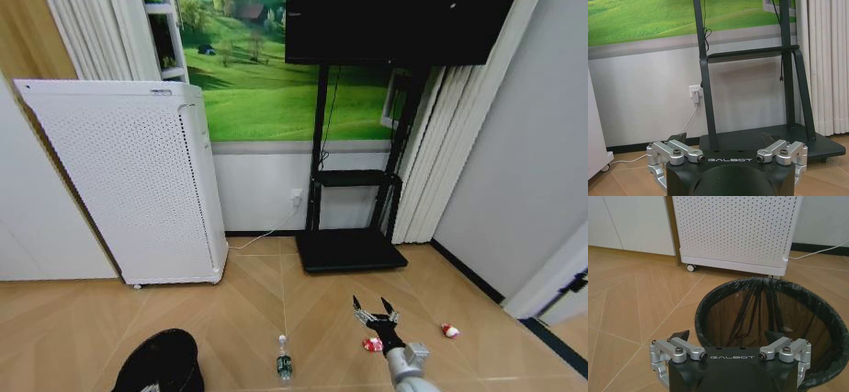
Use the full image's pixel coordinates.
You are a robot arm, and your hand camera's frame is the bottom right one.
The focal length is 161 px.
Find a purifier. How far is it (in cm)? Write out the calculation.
Location: (734, 232)
Opposite edges: (679, 236), (793, 236)
Span in pixels = 793 - 679 = 114 px
Actual span ≈ 54.5 cm
Depth = focal length × actual span / span in pixels = 161 × 54.5 / 114 = 77.0 cm
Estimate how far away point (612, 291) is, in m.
0.798
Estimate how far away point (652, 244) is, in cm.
95.3
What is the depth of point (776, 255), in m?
0.720
